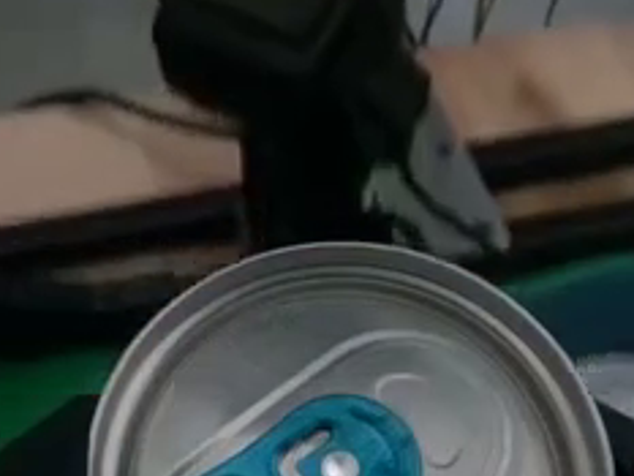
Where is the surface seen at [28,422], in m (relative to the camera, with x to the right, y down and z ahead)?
(-0.123, 0.079, 0.368)

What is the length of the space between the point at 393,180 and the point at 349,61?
0.261 feet

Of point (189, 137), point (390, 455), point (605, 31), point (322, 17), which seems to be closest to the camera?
point (390, 455)

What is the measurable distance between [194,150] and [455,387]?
16.07 inches

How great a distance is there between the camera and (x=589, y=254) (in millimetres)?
432

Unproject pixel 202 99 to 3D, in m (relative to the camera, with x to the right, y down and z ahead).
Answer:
(-0.043, -0.052, 0.333)

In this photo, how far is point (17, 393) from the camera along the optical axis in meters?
0.378

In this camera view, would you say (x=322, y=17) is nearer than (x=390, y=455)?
No

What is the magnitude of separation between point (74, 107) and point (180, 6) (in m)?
0.226

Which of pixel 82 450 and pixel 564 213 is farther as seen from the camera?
pixel 564 213

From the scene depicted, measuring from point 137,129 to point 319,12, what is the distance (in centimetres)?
22.6

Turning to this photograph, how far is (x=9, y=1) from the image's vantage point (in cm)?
226.1

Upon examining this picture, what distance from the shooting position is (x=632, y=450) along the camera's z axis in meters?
0.089

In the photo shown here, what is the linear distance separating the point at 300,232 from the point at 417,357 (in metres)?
0.285

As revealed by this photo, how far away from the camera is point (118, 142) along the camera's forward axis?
495 mm

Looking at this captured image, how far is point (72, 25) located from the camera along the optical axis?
213.7cm

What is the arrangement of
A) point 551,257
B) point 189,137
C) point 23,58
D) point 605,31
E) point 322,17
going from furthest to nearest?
1. point 23,58
2. point 605,31
3. point 189,137
4. point 551,257
5. point 322,17

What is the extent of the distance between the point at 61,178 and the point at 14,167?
32mm

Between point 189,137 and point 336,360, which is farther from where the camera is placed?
point 189,137

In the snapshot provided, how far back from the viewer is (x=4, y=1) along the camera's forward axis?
2.263 m

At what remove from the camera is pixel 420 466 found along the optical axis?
0.276 feet

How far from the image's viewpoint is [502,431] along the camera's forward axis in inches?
3.40

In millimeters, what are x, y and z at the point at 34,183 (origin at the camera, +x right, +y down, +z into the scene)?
(-154, -30, 474)
